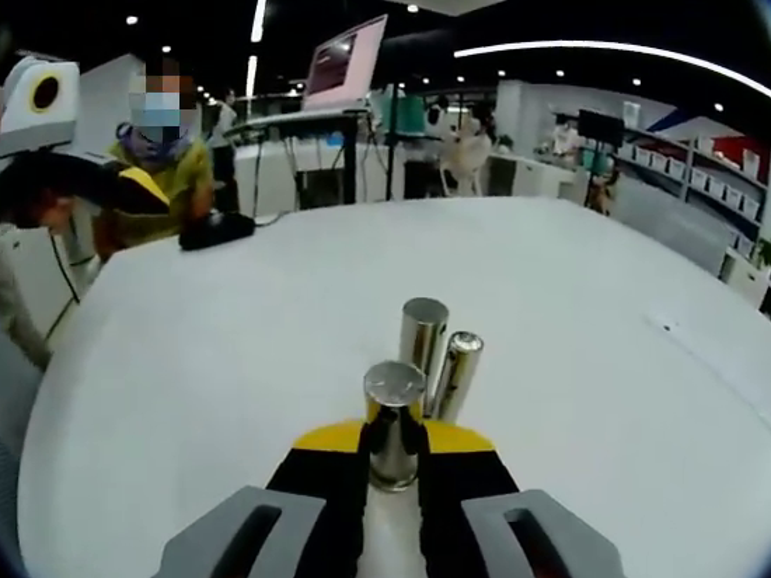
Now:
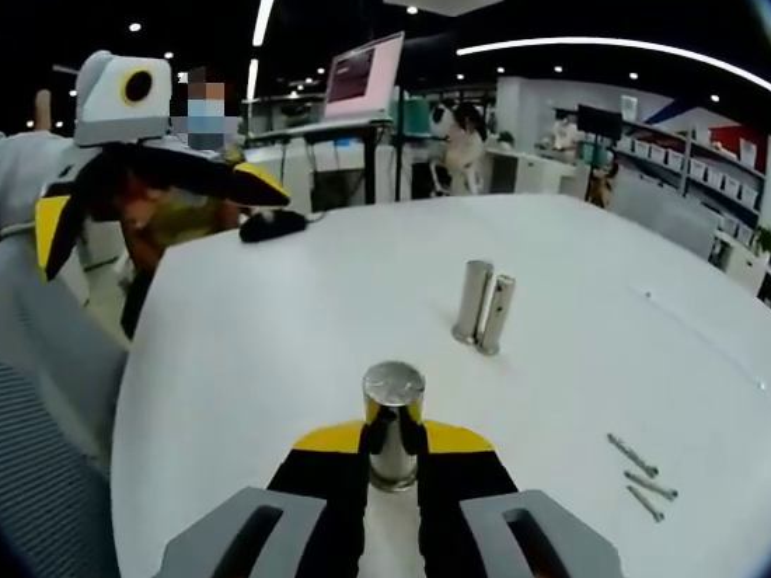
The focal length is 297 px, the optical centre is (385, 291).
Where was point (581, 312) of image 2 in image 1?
[587, 354]
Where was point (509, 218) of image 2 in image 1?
[501, 223]
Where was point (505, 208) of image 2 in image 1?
[498, 211]
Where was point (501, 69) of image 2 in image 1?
[502, 72]
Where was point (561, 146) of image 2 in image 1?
[561, 151]
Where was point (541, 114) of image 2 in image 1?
[542, 118]
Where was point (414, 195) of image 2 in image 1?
[406, 196]
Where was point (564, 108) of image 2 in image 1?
[565, 113]
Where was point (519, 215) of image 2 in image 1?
[513, 220]
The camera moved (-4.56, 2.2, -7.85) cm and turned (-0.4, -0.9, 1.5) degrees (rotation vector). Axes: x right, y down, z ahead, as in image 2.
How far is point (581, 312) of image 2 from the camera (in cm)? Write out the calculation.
Match in image 1: (587, 354)
Lens distortion: too large to triangulate
Depth ≈ 26.5 cm
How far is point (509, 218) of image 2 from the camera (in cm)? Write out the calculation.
Match in image 1: (501, 223)
Lens distortion: too large to triangulate
Depth ≈ 55.1 cm
